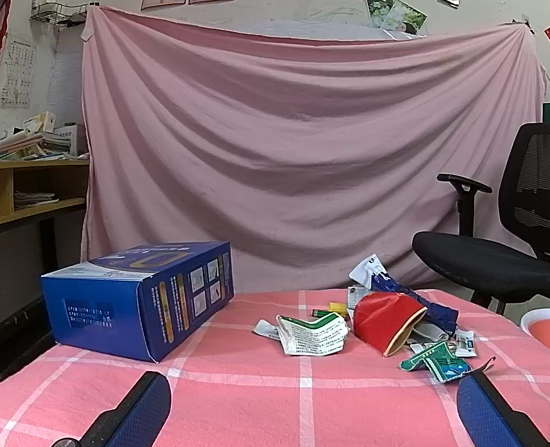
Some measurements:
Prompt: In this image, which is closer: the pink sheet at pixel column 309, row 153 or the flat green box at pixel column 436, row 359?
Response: The flat green box, by the look of it.

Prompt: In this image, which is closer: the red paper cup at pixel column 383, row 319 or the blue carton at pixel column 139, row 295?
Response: The blue carton, by the look of it.

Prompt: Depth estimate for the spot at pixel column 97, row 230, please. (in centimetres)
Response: It's 110.9 cm away.

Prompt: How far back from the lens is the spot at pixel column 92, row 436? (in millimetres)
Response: 64 mm.

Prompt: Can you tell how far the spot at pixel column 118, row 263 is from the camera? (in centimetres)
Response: Roughly 32.6 cm from the viewpoint.

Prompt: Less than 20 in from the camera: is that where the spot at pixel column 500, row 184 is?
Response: No.

